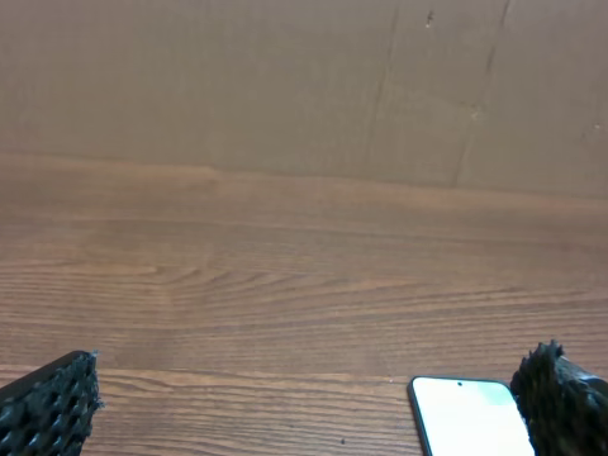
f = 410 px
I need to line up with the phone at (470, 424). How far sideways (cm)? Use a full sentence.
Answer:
Seen from the wrist camera, the phone at (470, 424) is offset from the fingertips by 11.8 cm to the right.
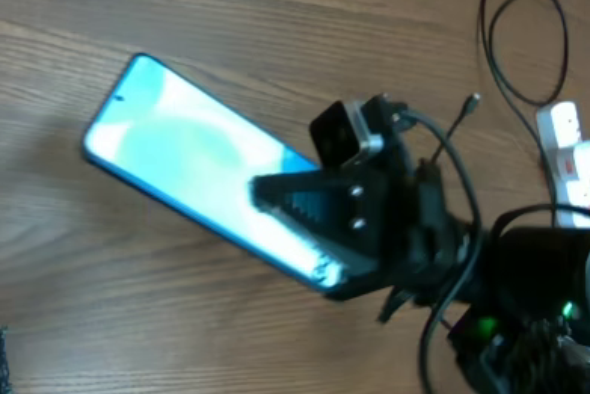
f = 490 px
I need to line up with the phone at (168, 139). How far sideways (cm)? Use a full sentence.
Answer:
Seen from the wrist camera, the phone at (168, 139) is offset from the fingertips by 4.1 cm to the left.
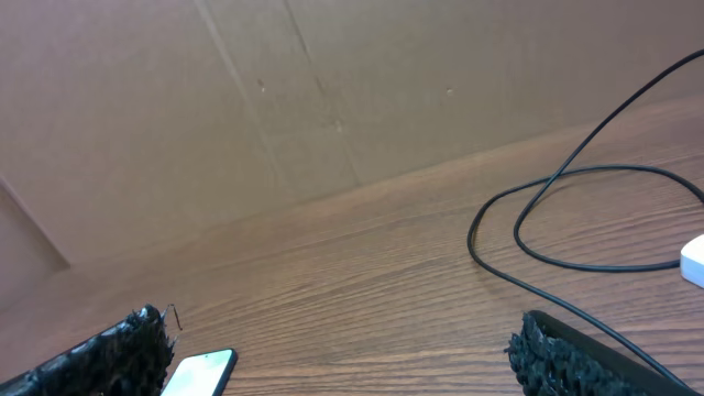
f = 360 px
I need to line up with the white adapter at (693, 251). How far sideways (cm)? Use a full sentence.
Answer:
Seen from the wrist camera, the white adapter at (693, 251) is offset from the fingertips by 25.3 cm to the right.
